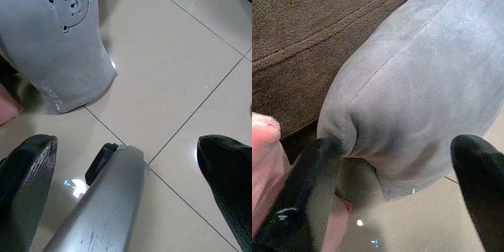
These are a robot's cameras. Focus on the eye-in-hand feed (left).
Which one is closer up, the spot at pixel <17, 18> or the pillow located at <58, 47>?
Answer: the spot at pixel <17, 18>
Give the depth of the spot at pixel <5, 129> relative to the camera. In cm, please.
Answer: 64.2 cm
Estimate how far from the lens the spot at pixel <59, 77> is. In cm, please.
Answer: 51.2 cm
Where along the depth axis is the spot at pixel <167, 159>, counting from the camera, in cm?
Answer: 69.3 cm
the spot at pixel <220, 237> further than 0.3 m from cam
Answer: yes
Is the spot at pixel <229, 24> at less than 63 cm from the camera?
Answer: no
